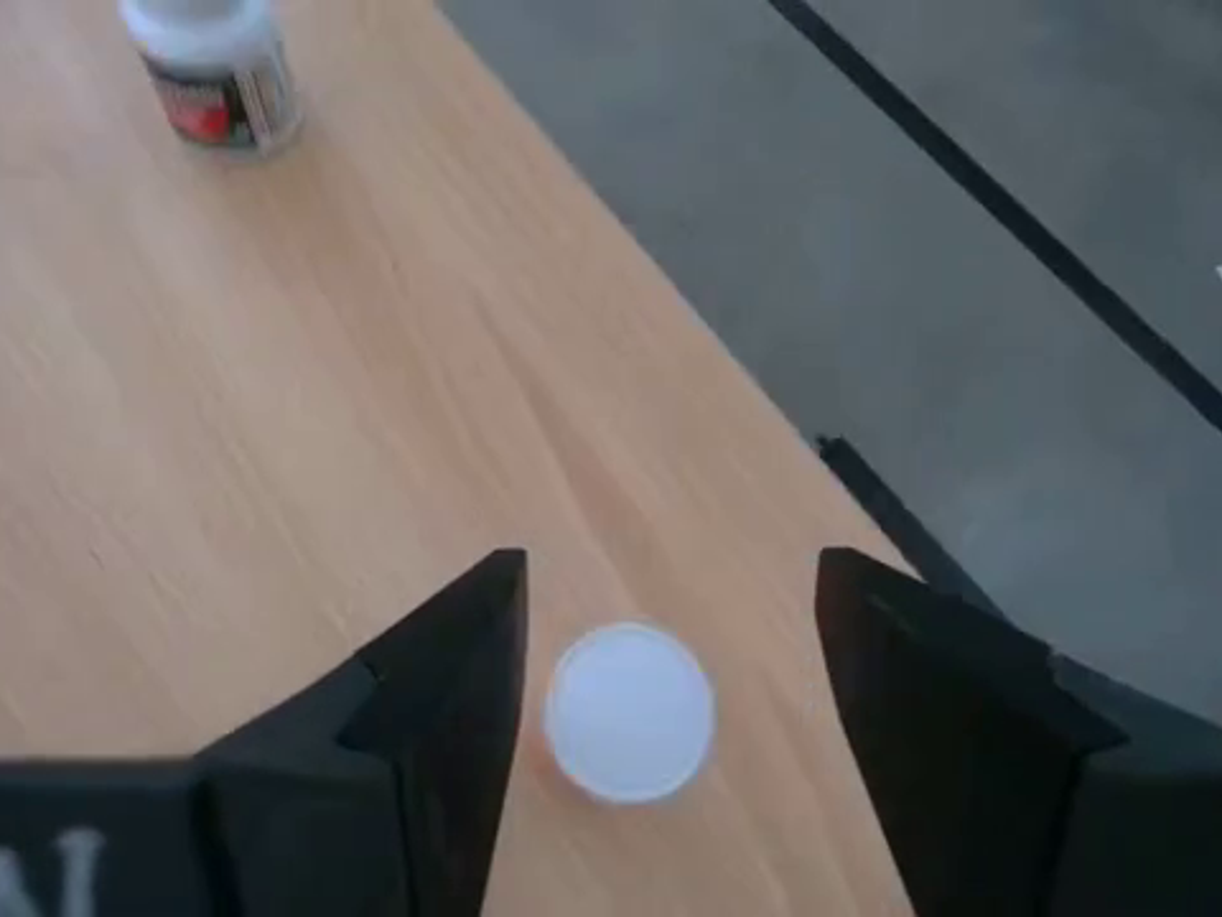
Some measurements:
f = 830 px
Which side of the white cap @ (632, 696) is the midpoint between the small bottle @ (207, 39) and the white cap @ (632, 696), left or right? Answer: left
If this photo were printed on thin paper and held up to a light, would the small bottle @ (207, 39) look to the left or right of the white cap @ (632, 696) when seen from the front? Answer: left
